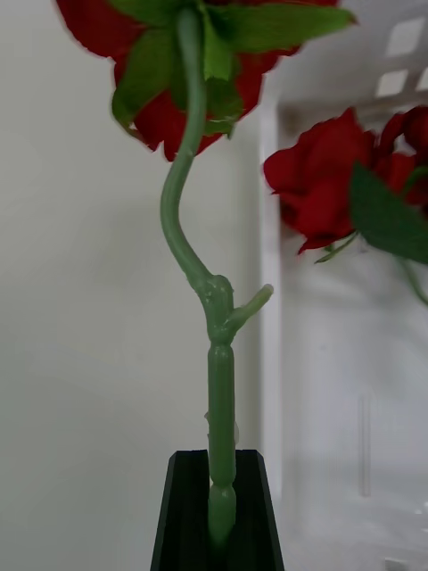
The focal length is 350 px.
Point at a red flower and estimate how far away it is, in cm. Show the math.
Location: (312, 185)
Edges: (306, 132), (351, 223)
Span in the image = √((351 - 306)² + (223 - 132)²) = 102 px
Actual span ≈ 6.5 cm
Distance from the camera = focal length · actual span / span in the image = 350 · 6.5 / 102 = 22.3 cm
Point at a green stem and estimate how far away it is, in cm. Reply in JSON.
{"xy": [409, 272], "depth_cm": 24.9}
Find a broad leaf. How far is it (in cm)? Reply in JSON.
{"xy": [376, 212], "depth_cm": 17.7}
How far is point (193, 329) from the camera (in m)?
0.30
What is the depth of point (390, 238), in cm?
18.2
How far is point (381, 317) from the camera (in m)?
0.25
